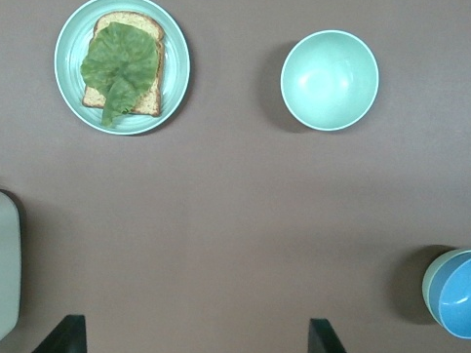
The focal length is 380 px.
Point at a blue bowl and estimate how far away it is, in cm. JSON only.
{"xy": [470, 287], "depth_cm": 59.5}
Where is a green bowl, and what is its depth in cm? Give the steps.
Pixel: (330, 72)
Opposite edges: (330, 30), (330, 130)
Size in the image = 130 - 30 = 100 px
Physical size ≈ 13.5 cm
Distance from the camera = focal length × physical size / size in the image = 380 × 13.5 / 100 = 51.3 cm
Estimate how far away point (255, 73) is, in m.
0.57
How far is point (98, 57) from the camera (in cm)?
54.3
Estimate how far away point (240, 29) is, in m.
0.56
